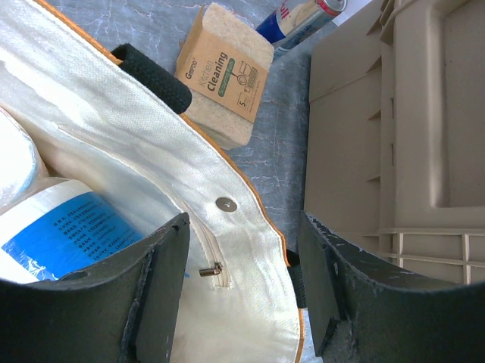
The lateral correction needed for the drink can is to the right.
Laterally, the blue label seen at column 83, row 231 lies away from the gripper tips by 99 millimeters left.
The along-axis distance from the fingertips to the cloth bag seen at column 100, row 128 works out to 31 millimeters.
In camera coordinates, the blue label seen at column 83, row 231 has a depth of 182 millimeters.
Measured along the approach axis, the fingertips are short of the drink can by 303 millimeters.
